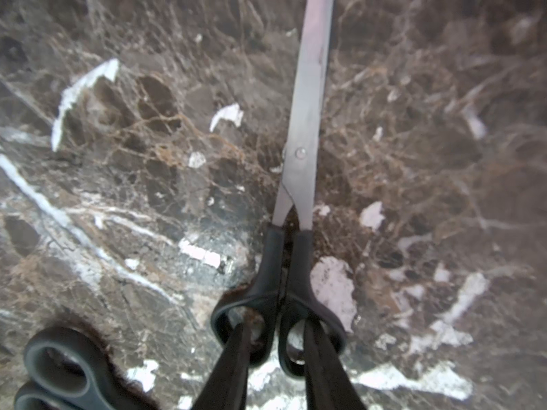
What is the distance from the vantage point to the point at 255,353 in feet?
0.326

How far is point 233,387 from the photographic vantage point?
0.227 feet

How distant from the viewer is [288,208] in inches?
3.37

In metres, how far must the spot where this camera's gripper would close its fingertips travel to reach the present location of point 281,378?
0.024

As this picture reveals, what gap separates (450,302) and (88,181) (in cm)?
14.8

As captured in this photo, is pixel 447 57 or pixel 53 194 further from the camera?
pixel 53 194

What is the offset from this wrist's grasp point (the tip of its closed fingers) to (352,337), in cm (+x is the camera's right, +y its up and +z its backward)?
(3.3, -0.1, -0.1)

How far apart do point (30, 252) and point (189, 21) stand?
0.113 meters

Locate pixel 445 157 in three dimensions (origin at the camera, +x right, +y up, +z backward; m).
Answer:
(0.057, 0.015, -0.077)

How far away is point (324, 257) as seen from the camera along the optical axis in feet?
0.292

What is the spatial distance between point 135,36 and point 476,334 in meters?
0.162

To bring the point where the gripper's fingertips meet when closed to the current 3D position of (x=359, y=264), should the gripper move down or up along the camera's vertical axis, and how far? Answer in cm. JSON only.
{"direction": "up", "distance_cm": 3.0}

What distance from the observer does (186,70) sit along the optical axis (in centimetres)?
7.8

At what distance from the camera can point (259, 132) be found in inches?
3.17

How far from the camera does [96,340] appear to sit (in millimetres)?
108

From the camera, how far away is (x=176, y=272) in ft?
0.315

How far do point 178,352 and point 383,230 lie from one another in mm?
103

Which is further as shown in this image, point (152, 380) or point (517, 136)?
point (152, 380)

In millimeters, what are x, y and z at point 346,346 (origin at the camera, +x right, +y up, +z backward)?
(30, -54, -95)

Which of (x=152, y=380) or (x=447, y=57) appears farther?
(x=152, y=380)

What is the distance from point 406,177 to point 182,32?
0.088 meters

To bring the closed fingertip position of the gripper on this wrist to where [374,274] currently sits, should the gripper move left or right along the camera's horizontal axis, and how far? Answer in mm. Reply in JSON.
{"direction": "right", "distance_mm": 39}

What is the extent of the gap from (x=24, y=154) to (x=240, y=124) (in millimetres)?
88

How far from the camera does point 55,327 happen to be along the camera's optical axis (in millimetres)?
105

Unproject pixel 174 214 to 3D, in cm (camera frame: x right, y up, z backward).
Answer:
(-3.9, -0.3, -9.0)
